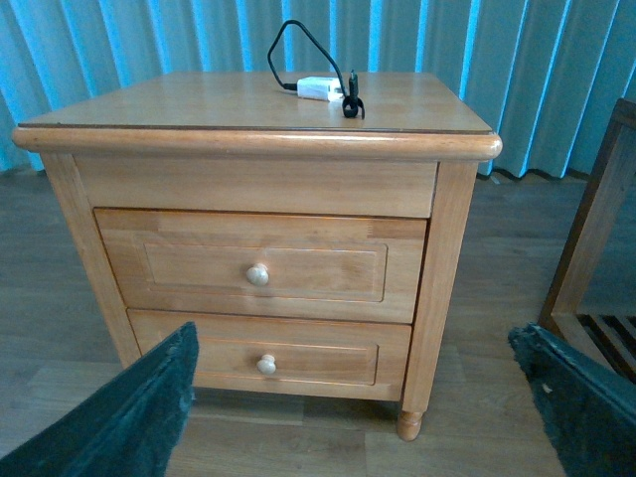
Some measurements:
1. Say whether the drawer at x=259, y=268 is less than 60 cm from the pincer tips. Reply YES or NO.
YES.
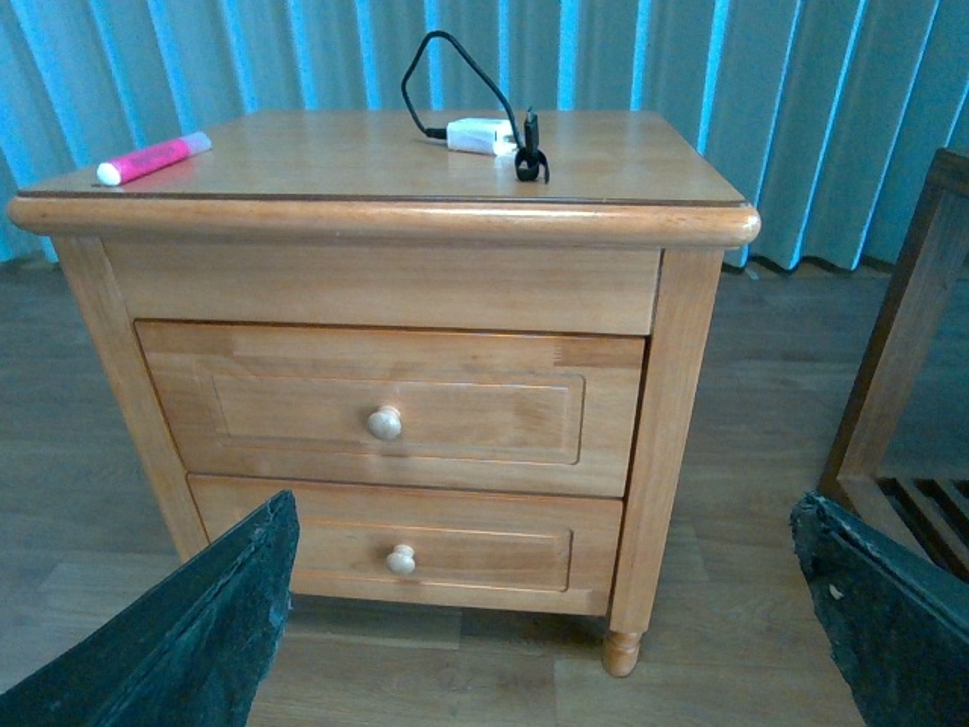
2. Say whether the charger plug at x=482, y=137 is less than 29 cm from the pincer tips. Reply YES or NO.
NO.
